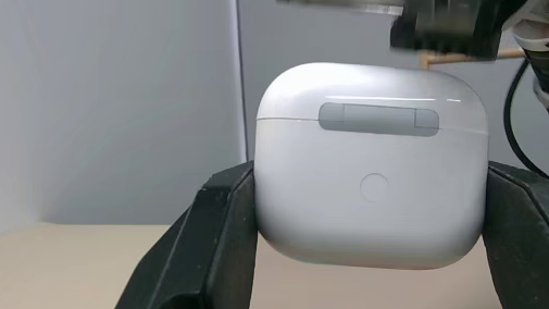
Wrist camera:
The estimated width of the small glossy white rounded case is 0.05 m.
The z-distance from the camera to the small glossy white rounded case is 0.09 m.
